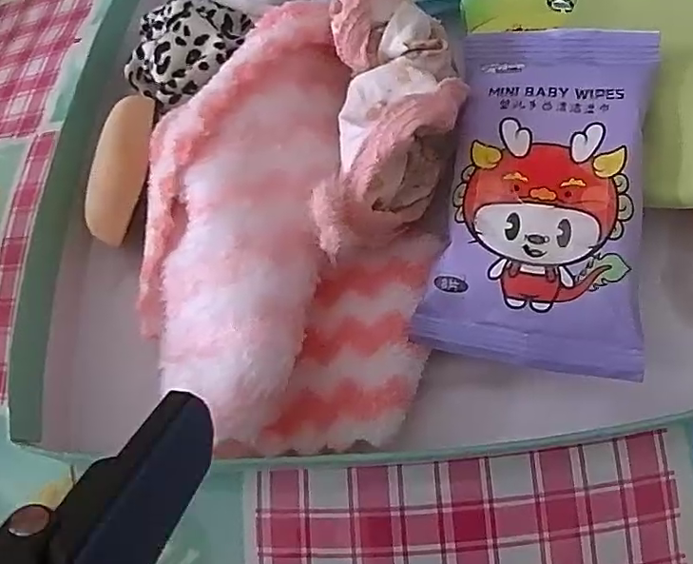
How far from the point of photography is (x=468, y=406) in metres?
0.164

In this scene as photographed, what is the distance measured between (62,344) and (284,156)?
0.103m

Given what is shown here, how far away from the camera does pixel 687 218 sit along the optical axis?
0.565 feet

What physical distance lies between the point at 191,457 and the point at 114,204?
0.103 m

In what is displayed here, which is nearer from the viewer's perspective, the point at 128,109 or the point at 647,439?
the point at 647,439

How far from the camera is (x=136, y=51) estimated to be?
0.200 m

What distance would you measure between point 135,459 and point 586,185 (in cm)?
12.3

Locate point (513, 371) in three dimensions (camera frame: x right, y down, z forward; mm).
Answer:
(48, 27, 165)

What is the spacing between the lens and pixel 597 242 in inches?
5.39

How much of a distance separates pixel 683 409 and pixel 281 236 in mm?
126

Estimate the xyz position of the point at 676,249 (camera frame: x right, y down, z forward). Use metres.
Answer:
(0.107, -0.009, 0.169)

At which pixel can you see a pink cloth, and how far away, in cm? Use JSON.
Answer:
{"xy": [229, 222], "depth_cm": 14.9}

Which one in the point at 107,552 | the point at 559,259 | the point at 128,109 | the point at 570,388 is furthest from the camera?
the point at 128,109

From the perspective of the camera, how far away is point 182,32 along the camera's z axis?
0.189 m

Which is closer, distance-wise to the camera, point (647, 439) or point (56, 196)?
point (647, 439)

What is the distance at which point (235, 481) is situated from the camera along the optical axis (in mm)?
168

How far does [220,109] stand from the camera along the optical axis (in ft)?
0.512

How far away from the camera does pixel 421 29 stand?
0.157m
